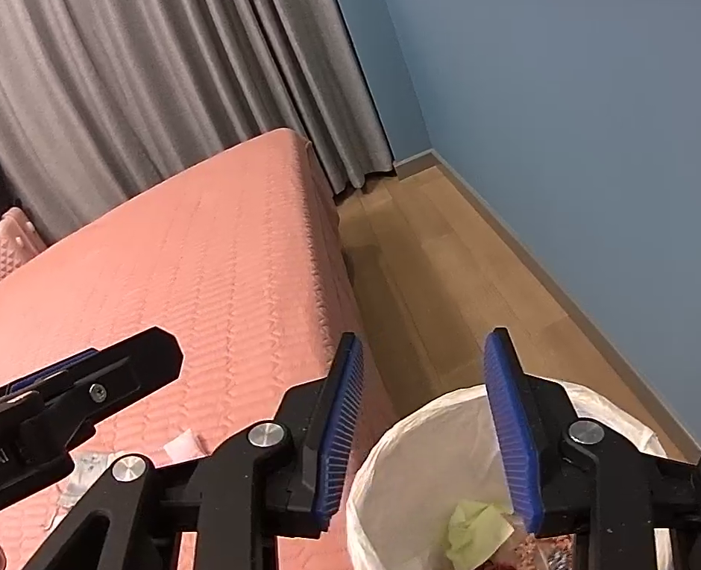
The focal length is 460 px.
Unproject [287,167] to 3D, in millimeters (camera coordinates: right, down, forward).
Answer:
(-148, -264, 1028)

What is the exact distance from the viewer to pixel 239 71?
59.84 inches

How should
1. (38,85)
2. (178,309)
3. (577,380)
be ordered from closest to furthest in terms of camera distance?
1. (178,309)
2. (577,380)
3. (38,85)

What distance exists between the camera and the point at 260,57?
1.53 metres

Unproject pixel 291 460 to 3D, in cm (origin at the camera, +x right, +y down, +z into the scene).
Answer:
(-1.1, 3.2, 7.9)

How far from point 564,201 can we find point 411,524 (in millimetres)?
694

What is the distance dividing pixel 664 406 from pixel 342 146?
1.48m

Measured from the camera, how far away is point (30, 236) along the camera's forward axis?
1.68 metres

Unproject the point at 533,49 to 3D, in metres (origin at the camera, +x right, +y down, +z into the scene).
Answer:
(0.308, -0.404, 0.675)

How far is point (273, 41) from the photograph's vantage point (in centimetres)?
150.3

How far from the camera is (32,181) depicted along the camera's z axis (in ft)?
5.41

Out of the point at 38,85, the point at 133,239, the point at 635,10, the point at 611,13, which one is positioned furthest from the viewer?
the point at 38,85

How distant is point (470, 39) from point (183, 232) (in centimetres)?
76.9

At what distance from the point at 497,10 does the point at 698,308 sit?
63.7 centimetres

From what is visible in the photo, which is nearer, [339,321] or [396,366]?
[339,321]

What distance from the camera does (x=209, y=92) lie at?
1.57 meters

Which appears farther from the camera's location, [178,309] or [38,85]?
[38,85]

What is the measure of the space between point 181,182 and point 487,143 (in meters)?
0.87

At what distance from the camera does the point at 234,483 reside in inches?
2.73

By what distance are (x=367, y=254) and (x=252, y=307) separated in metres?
0.94

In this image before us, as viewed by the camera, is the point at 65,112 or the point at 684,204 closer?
the point at 684,204

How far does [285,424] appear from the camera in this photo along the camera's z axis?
0.09 meters

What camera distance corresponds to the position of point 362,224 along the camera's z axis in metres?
1.71
